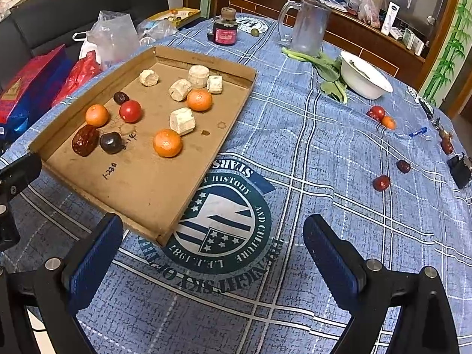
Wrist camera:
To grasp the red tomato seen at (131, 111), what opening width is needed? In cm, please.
The red tomato seen at (131, 111): about 3 cm.
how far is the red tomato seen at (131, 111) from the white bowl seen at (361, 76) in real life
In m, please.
~0.44 m
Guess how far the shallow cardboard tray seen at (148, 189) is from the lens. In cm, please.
24 cm, roughly.
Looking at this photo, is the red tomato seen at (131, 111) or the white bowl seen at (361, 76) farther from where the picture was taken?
The white bowl is the more distant one.
